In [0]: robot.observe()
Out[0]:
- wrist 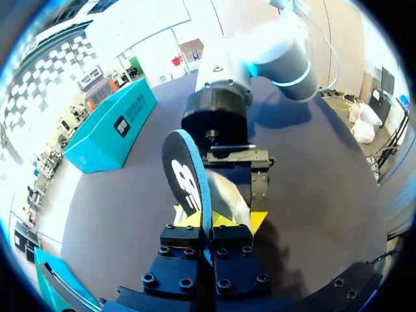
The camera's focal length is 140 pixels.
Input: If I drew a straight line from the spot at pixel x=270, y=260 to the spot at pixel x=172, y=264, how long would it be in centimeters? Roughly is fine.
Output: ~16cm.
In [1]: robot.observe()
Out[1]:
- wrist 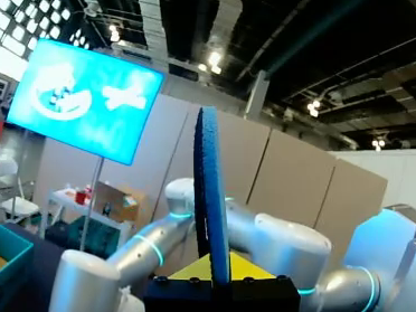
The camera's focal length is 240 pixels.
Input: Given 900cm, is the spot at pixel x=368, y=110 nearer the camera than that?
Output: Yep.
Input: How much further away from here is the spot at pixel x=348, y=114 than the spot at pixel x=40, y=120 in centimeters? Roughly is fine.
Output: ~607cm.
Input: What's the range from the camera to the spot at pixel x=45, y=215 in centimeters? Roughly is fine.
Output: ~168cm.
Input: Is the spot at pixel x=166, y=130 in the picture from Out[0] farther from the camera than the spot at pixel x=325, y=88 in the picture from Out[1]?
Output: Nope.
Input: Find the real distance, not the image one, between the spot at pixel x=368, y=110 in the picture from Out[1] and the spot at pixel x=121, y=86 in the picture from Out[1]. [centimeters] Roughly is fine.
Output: ~821cm.
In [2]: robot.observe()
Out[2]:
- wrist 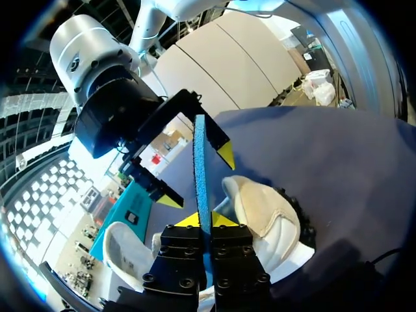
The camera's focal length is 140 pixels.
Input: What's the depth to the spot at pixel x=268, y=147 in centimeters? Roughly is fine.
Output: ~29cm.
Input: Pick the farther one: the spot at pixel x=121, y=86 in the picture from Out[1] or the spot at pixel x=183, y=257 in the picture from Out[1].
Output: The spot at pixel x=183, y=257 in the picture from Out[1].
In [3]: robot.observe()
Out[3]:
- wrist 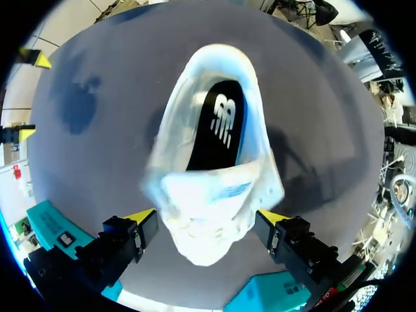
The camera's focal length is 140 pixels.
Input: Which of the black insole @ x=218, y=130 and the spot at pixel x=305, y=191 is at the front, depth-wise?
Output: The black insole @ x=218, y=130.
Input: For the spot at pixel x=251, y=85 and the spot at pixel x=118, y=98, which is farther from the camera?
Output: The spot at pixel x=118, y=98.
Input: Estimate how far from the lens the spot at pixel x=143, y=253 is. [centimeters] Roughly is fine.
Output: ~23cm.
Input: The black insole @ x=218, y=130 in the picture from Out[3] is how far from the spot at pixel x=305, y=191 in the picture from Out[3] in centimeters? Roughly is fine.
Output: ~21cm.
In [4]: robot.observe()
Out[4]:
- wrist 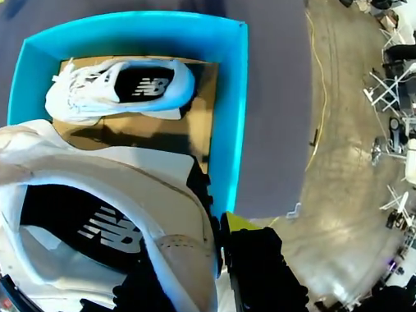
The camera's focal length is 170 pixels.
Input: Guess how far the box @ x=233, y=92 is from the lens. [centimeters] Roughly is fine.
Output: ~20cm.
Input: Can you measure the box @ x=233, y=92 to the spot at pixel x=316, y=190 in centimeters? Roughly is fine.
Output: ~154cm.
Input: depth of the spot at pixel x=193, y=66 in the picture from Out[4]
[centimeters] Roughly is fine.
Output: ~29cm.
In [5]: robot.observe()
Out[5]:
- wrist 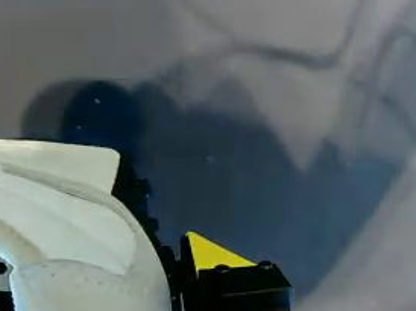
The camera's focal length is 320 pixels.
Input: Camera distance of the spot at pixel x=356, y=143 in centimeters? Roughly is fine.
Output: ~23cm.
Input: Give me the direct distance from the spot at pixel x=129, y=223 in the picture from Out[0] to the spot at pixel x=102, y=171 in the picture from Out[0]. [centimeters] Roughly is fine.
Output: ~26cm.
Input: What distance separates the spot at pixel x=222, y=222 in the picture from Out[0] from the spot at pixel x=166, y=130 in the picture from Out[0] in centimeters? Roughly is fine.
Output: ~35cm.
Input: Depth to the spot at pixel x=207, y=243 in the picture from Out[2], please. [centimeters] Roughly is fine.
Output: ~8cm.
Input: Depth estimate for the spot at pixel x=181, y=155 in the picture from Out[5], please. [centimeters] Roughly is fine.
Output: ~19cm.
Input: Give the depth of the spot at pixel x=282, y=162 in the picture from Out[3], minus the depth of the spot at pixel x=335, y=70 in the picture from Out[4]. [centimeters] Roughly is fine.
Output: -97cm.
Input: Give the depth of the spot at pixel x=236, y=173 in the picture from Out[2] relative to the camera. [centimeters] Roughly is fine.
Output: ~31cm.
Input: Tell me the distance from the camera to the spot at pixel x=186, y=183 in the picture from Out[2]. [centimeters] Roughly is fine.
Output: ~48cm.
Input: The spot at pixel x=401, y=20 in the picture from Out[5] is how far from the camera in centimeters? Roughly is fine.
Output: ~25cm.
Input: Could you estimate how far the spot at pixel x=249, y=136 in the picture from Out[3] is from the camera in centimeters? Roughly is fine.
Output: ~12cm.
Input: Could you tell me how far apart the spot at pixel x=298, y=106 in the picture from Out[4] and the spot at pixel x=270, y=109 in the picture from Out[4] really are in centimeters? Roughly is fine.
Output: ~8cm.
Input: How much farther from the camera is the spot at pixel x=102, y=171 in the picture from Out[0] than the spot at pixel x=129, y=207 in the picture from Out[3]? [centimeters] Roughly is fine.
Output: 16cm.
